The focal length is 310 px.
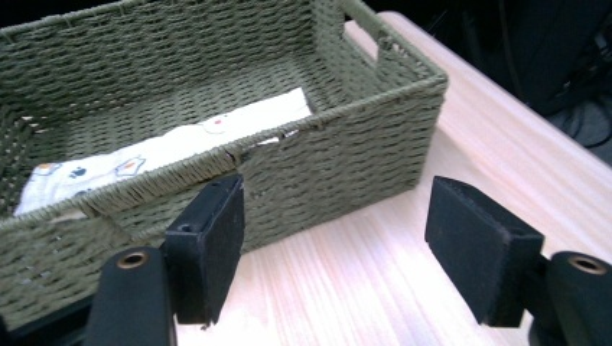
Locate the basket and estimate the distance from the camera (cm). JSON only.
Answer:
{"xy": [339, 166], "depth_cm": 23.3}

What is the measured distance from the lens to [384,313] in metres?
0.233

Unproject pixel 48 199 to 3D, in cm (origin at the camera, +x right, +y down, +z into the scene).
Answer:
(-23.7, 2.5, 28.7)

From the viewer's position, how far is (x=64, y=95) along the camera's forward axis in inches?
14.28

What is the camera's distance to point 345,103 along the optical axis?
0.371m

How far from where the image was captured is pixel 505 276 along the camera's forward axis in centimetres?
6.9

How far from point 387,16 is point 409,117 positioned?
1.203 ft

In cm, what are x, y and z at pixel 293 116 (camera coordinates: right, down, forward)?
(-1.2, -5.8, 32.1)

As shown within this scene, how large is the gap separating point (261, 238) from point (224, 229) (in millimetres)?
185

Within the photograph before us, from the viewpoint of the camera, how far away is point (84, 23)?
12.60 inches

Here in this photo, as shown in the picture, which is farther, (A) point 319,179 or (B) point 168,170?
(A) point 319,179

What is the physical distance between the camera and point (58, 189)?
29.3 centimetres

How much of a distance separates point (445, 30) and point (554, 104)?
0.498 meters

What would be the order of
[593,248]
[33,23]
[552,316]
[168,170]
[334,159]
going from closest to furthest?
[552,316]
[168,170]
[334,159]
[593,248]
[33,23]

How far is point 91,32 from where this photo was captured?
32.8cm

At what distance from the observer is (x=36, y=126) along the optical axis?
37.3cm

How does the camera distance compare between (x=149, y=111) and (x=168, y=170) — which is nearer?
(x=168, y=170)

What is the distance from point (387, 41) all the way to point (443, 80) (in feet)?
0.251
